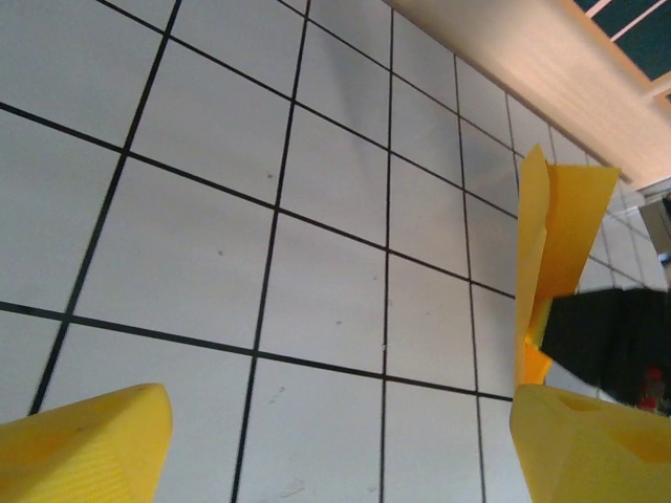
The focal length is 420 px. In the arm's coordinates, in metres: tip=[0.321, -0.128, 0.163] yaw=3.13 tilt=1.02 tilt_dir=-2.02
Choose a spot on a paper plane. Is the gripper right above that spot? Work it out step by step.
Paper plane: pixel (556, 225)
Where the gripper would land: (165, 421)
Gap right in the picture ≈ 0.190 m
Gap up in the picture ≈ 0.116 m
Picture right, in the arm's axes = (cos(yaw), sin(yaw)) = (cos(3.13), sin(3.13)) = (-1.000, 0.012)
Picture up, in the arm's axes = (-sin(yaw), cos(yaw)) = (-0.012, -1.000)
Move = gap right * picture right + gap up * picture up = 0.190 * (-1.000, 0.012) + 0.116 * (-0.012, -1.000) = (-0.191, -0.114) m
Target = tip + move = (0.321, -0.128) + (-0.191, -0.114) = (0.130, -0.242) m
Distance to move = sqrt((-0.191)^2 + (-0.114)^2) = 0.222 m
Lined up (within 0.02 m)? 0.222 >= 0.02, so no
